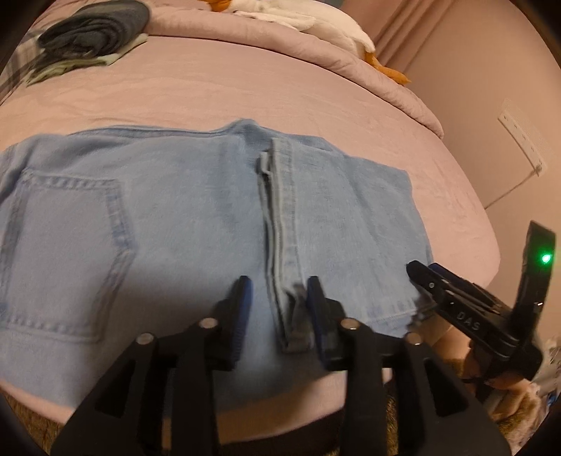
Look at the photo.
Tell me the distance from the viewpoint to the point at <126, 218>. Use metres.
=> Roughly 0.107 m.
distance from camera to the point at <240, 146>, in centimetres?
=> 17.1 cm or so.
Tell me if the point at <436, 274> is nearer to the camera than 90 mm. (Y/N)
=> N
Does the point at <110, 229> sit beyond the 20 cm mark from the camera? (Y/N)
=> N
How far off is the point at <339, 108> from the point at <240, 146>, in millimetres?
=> They're about 265 mm apart.
